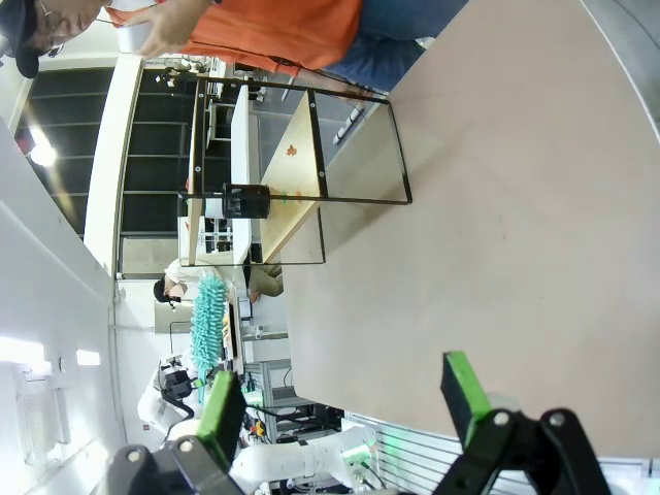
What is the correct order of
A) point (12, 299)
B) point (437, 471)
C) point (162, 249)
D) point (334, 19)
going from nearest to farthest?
point (334, 19) → point (437, 471) → point (12, 299) → point (162, 249)

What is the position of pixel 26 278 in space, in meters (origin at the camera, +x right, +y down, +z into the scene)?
(-2.546, 0.198, 2.347)

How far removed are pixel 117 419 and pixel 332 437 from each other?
217.22 inches

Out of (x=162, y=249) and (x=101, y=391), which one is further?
(x=162, y=249)

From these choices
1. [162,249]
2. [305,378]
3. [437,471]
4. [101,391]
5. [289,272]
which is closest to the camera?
[437,471]

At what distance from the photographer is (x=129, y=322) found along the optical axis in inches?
220.75

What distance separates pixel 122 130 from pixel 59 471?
5.602 m

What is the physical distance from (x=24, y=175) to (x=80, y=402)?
2.617 metres

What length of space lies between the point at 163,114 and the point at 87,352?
456.0 centimetres

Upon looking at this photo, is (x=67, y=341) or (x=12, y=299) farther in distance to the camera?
(x=67, y=341)

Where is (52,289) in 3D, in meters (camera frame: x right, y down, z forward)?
(-2.756, 0.336, 2.926)

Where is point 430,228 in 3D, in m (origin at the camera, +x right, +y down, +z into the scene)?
(0.152, -0.041, 0.552)

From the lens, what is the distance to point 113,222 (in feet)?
17.972

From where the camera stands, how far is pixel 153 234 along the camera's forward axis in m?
6.052

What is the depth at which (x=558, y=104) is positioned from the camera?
1.066 ft

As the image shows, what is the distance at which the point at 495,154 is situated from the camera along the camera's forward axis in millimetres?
421

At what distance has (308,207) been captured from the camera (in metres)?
0.582

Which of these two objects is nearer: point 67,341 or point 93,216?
point 67,341

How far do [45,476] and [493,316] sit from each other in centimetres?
343.6

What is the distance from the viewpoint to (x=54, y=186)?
5.034m

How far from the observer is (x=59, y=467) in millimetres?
2280

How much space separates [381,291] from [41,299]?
133.21 inches

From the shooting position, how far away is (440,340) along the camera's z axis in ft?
1.728
